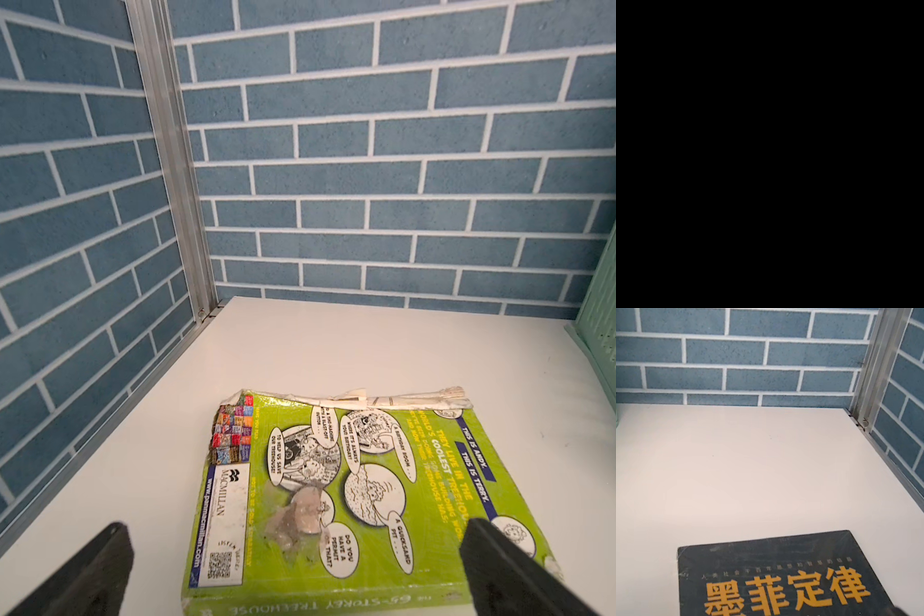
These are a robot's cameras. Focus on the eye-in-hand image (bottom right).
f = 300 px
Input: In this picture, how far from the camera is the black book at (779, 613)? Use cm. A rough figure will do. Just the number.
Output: 21
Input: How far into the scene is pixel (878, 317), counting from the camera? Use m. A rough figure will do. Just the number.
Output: 0.46
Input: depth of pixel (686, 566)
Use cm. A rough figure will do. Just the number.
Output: 23
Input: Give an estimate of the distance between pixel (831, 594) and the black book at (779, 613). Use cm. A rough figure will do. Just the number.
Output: 4
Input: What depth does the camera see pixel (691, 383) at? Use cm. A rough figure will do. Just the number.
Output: 47
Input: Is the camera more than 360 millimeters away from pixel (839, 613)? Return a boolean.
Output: false
